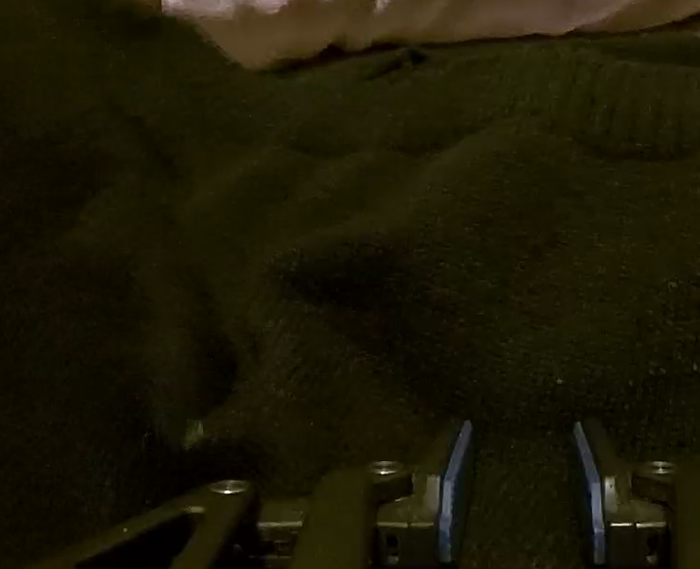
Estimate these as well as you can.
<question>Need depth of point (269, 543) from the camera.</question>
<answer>0.09 m</answer>
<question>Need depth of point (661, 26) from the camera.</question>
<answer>0.32 m</answer>
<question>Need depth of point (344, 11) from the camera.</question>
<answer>0.37 m</answer>
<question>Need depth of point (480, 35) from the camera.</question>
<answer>0.36 m</answer>
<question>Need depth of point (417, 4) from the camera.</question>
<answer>0.35 m</answer>
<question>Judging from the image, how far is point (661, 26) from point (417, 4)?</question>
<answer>0.13 m</answer>
